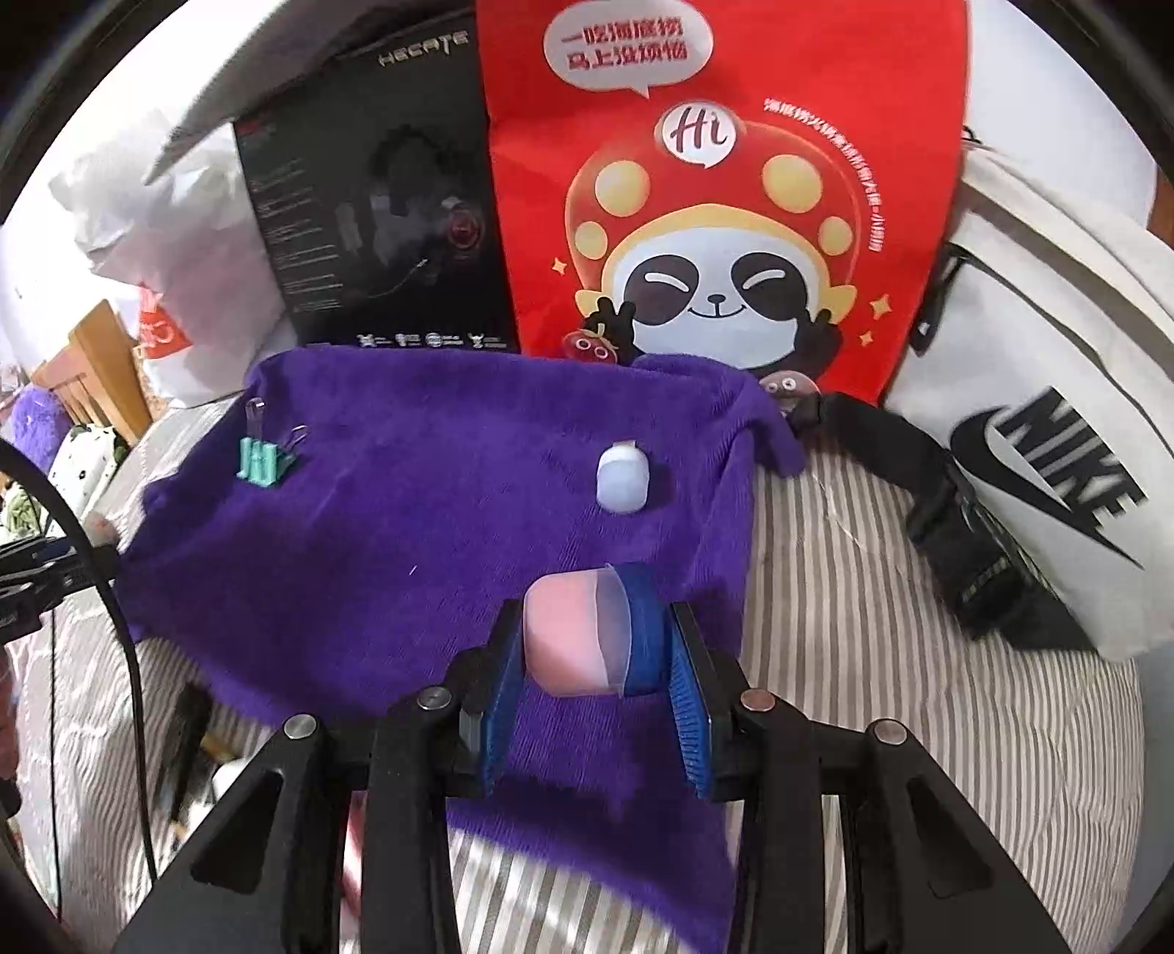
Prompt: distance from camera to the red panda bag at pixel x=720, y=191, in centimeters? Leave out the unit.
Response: 16.6

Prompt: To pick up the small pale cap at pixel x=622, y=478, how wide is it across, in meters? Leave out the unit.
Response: 0.024

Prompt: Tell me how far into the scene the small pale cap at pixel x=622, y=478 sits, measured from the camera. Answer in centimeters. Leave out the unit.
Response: 19.4

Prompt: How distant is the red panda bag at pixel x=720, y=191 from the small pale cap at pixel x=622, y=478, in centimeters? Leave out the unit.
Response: 14.2

